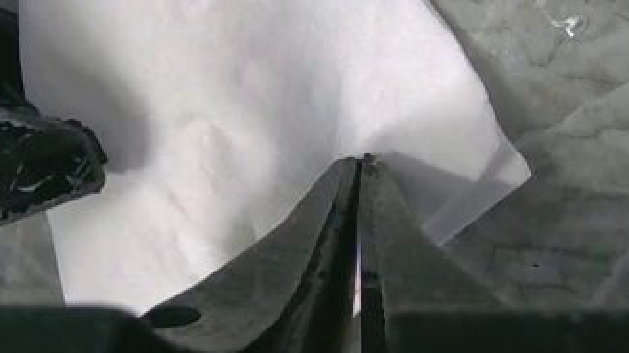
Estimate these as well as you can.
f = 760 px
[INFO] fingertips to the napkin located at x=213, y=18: 43 mm.
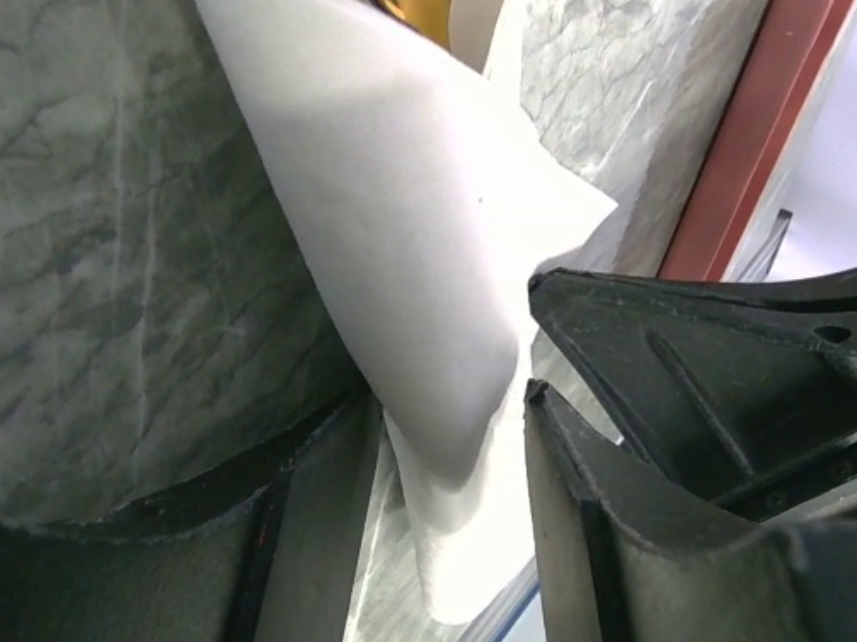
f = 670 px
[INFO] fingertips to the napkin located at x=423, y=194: 69 mm.
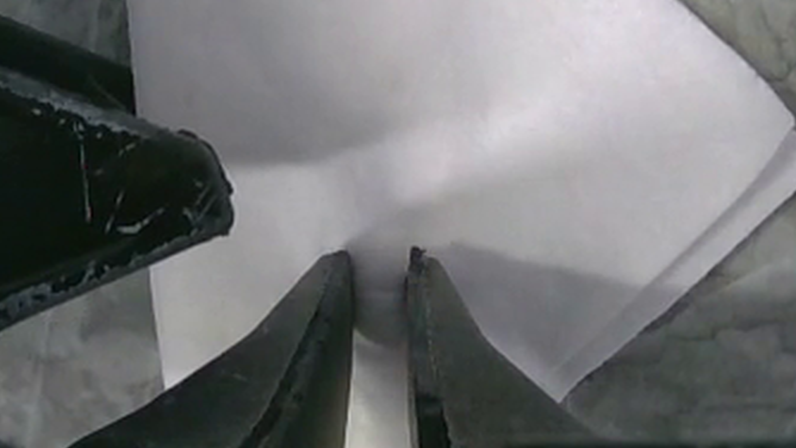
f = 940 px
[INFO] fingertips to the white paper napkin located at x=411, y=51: 36 mm.
